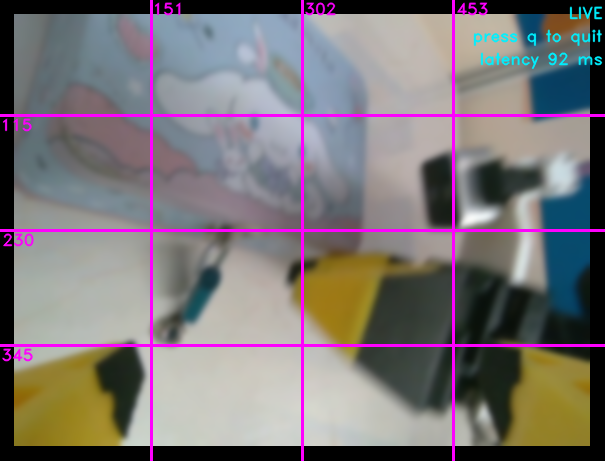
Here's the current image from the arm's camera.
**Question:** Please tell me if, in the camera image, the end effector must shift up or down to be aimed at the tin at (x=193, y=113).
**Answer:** up

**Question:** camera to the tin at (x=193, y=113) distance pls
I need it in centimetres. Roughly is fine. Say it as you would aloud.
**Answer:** fourteen centimetres

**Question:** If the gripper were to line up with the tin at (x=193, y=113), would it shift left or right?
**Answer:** left

